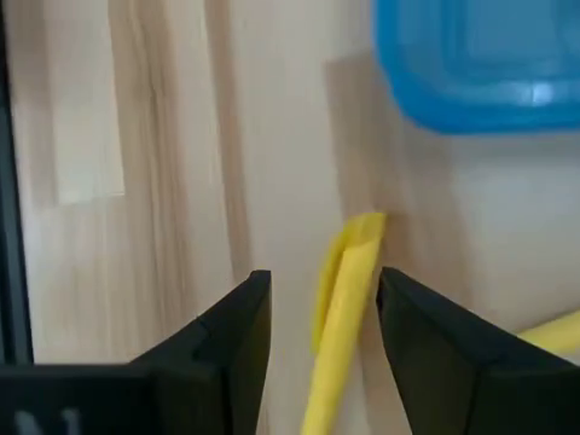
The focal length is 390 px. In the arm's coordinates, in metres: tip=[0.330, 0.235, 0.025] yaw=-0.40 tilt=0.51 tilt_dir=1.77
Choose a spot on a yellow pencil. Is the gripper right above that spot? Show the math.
Yellow pencil: pixel (340, 307)
Spot straight below the gripper: (336, 281)
Offset right in the image: about 0.001 m
Offset up in the image: about -0.008 m
Image right, in the arm's axes = (cos(yaw), sin(yaw)) = (cos(-0.40), sin(-0.40)) = (0.921, -0.389)
Image up, in the arm's axes = (-sin(yaw), cos(yaw)) = (0.389, 0.921)
Move = offset right * image right + offset up * image up = 0.001 * (0.921, -0.389) + (-0.008) * (0.389, 0.921) = (-0.002, -0.008) m
Target = tip + move = (0.330, 0.235) + (-0.002, -0.008) = (0.328, 0.227) m
Distance to move = sqrt((-0.002)^2 + (-0.008)^2) = 0.008 m
Lined up (within 0.02 m)? 0.008 < 0.02, so yes
